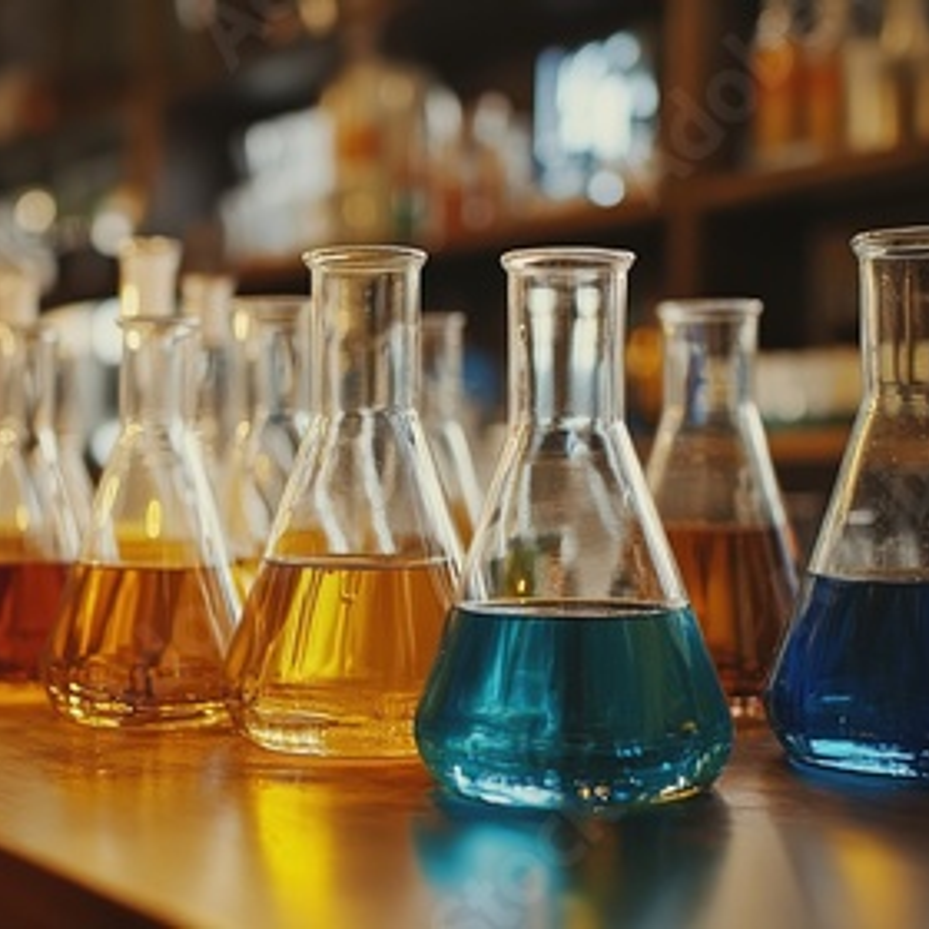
What's the physical length of the glass flask located at (572, 582) in centimeters? Round it. Write numbers in words. Answer: fourteen centimetres
